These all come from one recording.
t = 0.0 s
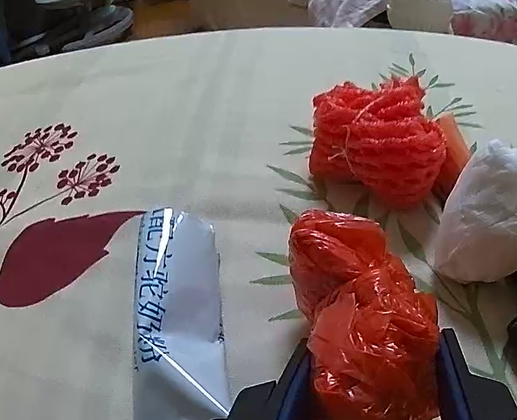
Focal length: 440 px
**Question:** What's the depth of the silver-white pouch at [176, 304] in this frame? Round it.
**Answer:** 6 inches

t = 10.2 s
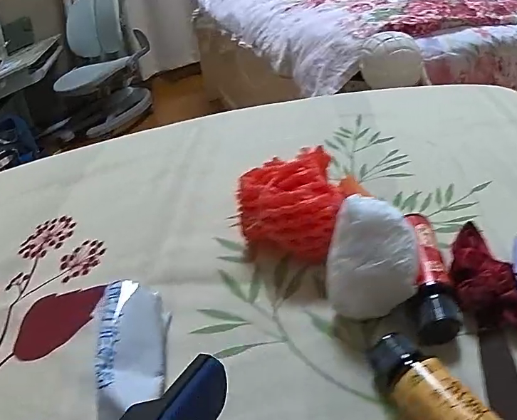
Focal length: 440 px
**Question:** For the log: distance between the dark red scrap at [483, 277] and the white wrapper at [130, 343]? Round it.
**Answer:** 7 inches

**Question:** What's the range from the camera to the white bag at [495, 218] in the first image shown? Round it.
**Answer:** 5 inches

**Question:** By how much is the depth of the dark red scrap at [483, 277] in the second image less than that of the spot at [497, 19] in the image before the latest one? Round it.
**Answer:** 16 inches

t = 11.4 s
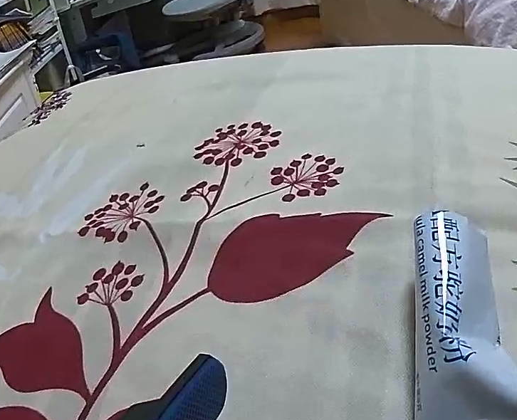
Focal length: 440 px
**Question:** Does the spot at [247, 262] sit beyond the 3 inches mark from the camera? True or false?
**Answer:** true

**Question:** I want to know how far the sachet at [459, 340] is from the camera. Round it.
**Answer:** 5 inches

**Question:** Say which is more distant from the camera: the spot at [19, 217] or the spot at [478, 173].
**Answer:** the spot at [19, 217]

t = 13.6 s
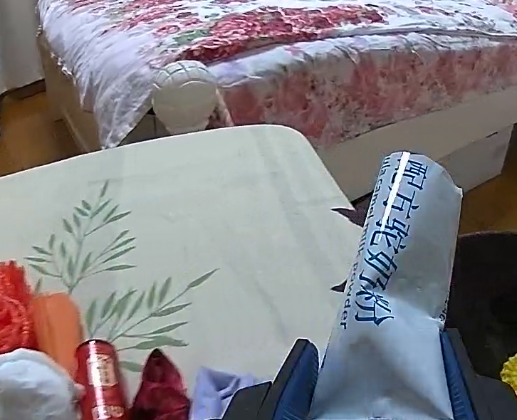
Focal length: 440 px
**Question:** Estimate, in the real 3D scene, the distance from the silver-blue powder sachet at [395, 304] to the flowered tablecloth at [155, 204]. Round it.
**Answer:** 10 inches

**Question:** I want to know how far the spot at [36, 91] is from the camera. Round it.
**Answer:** 100 inches

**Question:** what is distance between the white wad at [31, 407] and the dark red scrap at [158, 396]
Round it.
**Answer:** 2 inches

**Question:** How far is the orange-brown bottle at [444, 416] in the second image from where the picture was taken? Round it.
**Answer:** 5 inches

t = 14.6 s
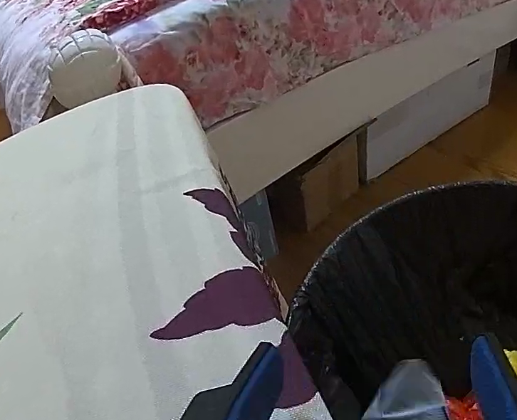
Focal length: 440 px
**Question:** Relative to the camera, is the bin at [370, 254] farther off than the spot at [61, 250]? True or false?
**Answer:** true

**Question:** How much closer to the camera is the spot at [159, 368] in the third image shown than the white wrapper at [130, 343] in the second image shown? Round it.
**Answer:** 1 inch

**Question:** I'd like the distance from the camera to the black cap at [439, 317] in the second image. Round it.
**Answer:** 7 inches

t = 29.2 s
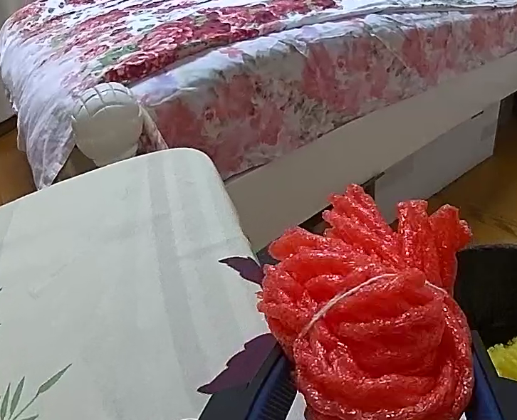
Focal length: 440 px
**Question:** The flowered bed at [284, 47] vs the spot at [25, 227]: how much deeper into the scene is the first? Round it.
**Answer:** 15 inches

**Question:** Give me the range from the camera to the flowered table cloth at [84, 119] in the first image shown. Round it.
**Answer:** 11 inches

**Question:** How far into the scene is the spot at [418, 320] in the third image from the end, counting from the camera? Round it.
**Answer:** 4 inches

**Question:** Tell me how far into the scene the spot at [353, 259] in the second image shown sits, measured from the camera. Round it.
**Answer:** 7 inches

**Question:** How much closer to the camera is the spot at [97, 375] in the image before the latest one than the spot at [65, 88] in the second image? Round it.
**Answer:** 77 inches

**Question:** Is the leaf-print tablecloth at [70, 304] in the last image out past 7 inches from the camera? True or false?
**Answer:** true

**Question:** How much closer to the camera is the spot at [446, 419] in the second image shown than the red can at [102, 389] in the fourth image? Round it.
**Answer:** 2 inches

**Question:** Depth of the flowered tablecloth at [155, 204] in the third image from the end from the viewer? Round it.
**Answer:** 13 inches

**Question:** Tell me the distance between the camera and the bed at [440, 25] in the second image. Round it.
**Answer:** 26 inches

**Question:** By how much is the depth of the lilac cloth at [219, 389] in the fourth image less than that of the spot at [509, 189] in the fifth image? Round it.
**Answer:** 4 inches

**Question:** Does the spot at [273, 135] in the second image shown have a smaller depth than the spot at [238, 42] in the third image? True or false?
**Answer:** true

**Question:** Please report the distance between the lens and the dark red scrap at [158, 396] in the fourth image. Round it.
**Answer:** 7 inches

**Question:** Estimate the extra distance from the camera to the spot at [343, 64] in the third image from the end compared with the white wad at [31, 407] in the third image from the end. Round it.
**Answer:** 24 inches

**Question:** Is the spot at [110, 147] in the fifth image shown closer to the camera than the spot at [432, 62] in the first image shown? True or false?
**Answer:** true

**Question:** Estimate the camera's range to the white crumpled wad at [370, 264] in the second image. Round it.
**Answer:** 7 inches

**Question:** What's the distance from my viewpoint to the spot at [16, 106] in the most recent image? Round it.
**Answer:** 35 inches

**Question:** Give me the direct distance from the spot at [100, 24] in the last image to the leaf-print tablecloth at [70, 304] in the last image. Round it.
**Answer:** 37 inches

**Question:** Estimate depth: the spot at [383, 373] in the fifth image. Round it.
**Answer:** 10 inches

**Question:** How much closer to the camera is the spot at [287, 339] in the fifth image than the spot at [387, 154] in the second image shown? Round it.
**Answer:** 7 inches

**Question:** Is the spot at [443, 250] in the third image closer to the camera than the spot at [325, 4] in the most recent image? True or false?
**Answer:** true

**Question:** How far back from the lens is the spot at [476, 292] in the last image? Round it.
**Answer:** 12 inches

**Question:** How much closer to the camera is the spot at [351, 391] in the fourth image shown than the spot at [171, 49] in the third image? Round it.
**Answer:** 93 inches

